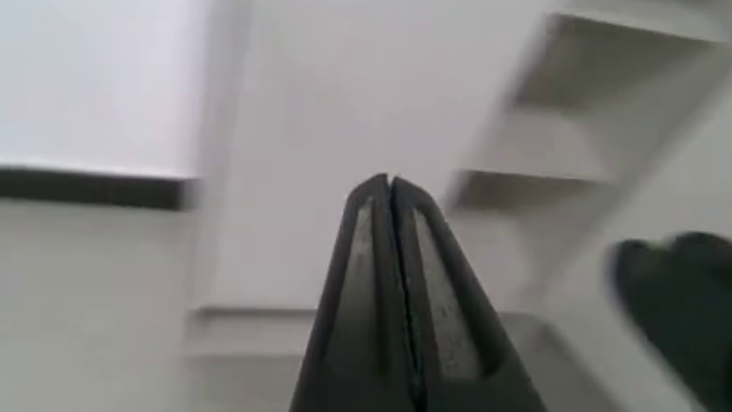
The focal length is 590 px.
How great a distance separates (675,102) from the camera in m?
0.631

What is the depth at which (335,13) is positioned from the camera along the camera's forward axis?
0.448 m

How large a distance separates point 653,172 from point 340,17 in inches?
16.46

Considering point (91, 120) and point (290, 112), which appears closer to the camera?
point (290, 112)

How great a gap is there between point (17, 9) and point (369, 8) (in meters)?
0.443

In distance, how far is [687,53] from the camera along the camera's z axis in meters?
0.610

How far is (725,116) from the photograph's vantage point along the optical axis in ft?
1.970

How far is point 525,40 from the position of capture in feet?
1.684

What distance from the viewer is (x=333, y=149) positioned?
0.533m

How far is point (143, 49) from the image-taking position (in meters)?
0.714

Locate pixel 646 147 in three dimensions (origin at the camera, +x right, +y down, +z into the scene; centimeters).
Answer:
(30.7, -6.4, 66.7)

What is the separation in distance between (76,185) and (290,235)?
406 millimetres

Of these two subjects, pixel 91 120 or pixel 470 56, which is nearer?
pixel 470 56

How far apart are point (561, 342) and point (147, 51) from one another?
675mm

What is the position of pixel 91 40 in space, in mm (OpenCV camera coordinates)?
(-326, -195, 689)

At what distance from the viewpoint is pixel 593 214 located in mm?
739

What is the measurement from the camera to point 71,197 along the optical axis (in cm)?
81.9

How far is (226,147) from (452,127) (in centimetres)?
20.7

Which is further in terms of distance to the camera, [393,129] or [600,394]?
[600,394]

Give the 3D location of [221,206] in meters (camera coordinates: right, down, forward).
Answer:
(-0.134, 0.001, 0.538)

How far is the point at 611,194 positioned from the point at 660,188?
56mm
